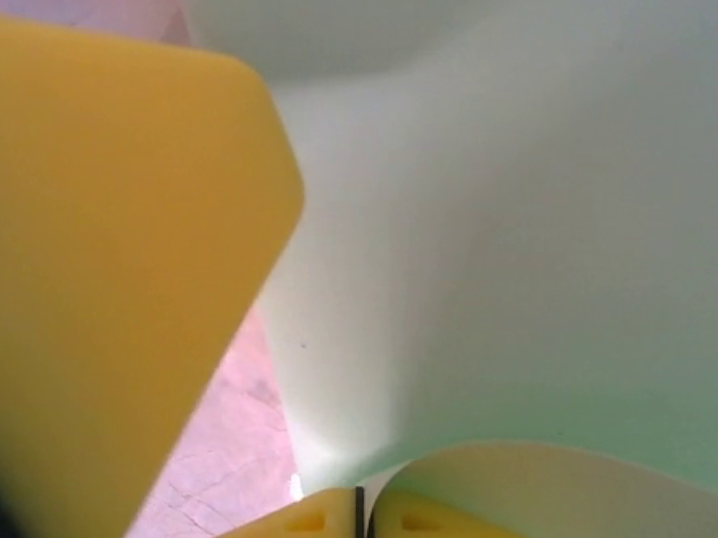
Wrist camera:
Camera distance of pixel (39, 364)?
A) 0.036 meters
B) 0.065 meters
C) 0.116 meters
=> A)
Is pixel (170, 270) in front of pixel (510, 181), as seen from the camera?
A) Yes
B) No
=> A)
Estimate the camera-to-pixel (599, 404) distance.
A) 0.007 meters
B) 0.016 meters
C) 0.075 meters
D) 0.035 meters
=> C)
